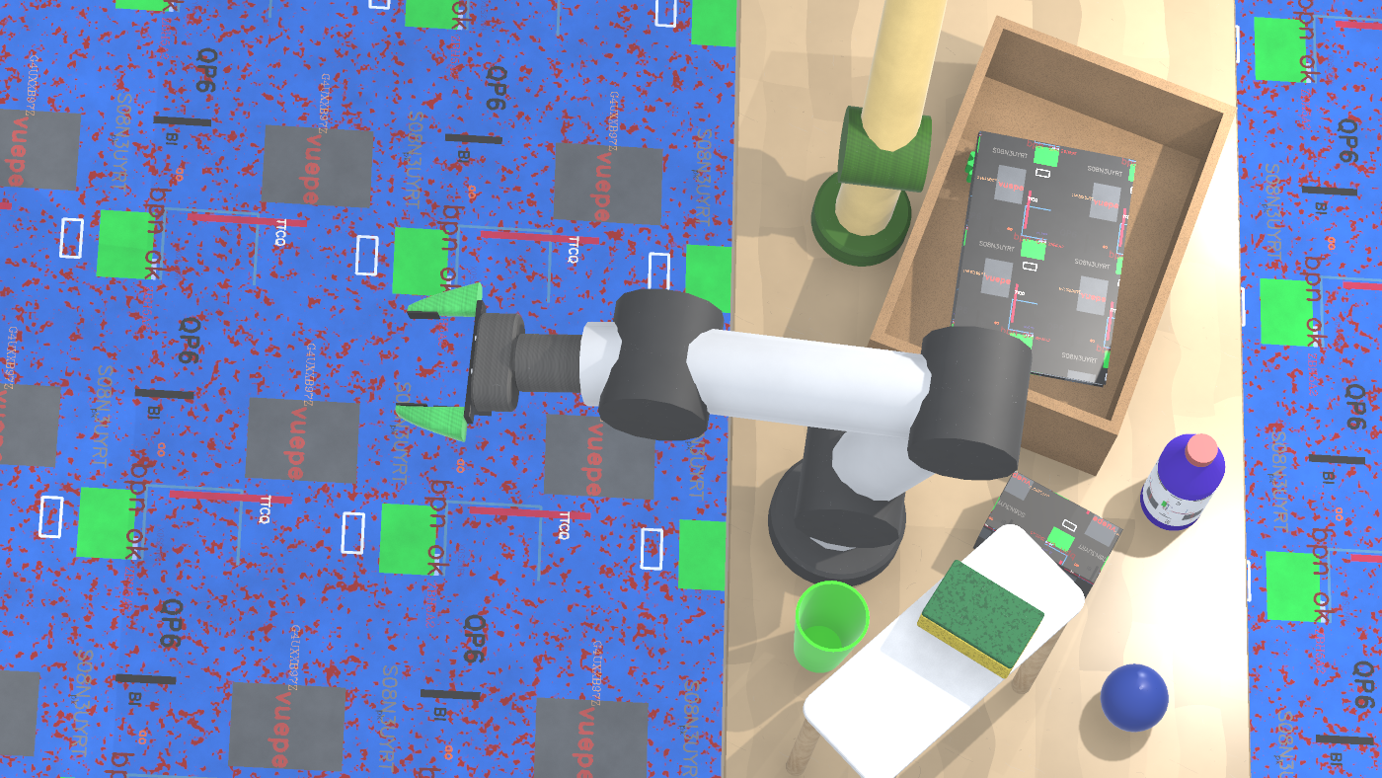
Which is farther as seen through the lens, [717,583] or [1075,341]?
[717,583]

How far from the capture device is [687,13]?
5748mm

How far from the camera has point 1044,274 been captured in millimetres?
4764

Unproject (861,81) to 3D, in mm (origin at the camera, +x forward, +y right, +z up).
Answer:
(4892, 175, 316)

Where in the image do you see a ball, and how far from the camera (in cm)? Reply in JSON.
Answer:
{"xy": [1134, 697], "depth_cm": 461.8}

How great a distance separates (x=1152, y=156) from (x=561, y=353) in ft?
2.572

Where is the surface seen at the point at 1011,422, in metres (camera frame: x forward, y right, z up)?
(4.325, 0.291, -0.030)

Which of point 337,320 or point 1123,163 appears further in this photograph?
point 337,320

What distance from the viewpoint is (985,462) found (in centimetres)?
434.4

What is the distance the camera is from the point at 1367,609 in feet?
18.260

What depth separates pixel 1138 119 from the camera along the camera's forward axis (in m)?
4.868

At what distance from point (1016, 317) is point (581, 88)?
1.092 meters

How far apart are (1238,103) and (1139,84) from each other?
1.006 metres

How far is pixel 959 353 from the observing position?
14.214 ft

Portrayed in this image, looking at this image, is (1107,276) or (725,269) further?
(725,269)

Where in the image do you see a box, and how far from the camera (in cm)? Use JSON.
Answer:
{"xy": [1055, 528], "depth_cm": 466.1}

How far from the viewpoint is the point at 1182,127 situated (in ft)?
15.908

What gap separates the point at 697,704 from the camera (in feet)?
17.855

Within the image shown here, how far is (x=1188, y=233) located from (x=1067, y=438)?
24.0 cm
